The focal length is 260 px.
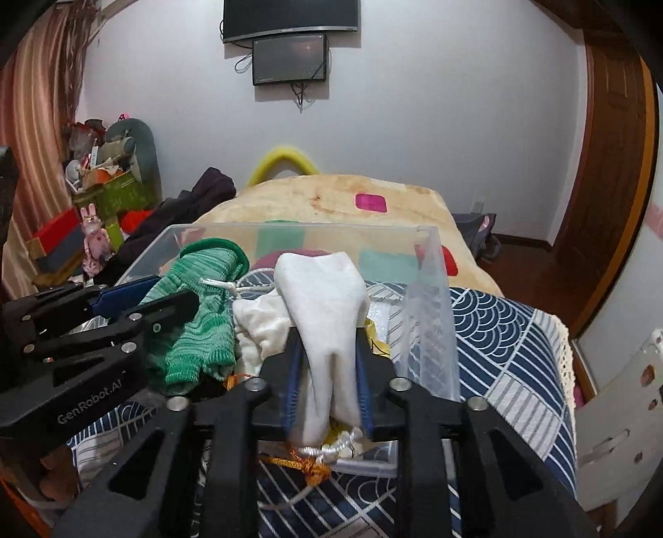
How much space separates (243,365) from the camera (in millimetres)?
116

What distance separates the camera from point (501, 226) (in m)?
1.54

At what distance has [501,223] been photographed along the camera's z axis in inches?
60.13

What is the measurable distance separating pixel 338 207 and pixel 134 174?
1.44 meters

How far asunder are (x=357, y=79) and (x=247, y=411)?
149.0 cm

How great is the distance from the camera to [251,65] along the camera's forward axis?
1021 mm

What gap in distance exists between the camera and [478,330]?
0.613 ft

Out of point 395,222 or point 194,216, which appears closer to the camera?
point 395,222

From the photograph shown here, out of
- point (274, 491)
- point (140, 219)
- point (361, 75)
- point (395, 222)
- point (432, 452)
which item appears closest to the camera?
point (432, 452)

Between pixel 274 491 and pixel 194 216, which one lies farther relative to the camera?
pixel 194 216

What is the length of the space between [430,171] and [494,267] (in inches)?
28.85

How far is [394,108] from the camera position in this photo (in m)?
1.16

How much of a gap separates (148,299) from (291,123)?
1.42 m

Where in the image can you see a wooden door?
(613,166)

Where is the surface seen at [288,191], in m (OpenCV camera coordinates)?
(-0.096, -0.221, 0.653)

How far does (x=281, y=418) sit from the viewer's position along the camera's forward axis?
65 mm

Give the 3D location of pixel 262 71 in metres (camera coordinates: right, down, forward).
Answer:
(-0.323, -1.061, 0.996)

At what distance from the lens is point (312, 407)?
88 mm
